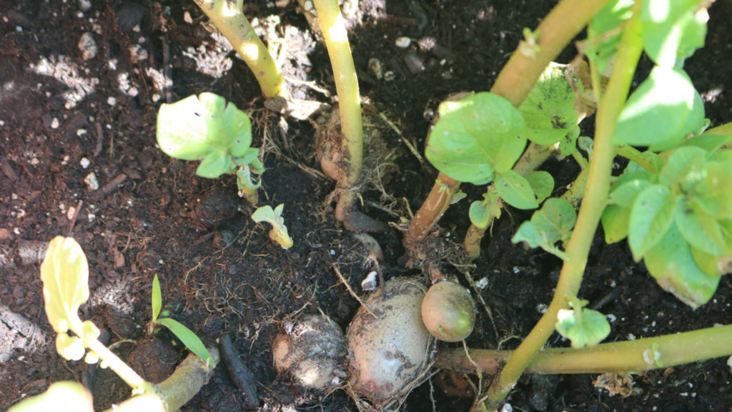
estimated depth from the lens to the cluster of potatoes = 377mm
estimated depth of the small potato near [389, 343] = 377mm
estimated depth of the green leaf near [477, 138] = 292mm
